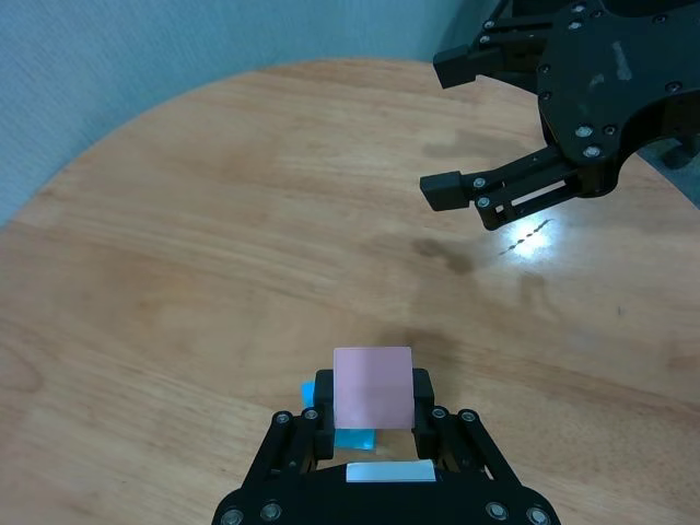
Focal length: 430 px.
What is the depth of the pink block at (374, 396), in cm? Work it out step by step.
True span ≈ 3.0 cm
Edges: (374, 347), (374, 428)
Span in the image = 428 - 347 = 81 px
Depth = focal length × true span / span in the image = 430 × 3.0 / 81 = 15.9 cm
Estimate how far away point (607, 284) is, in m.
0.284
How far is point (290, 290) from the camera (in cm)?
30.6
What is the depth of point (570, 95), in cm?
17.2
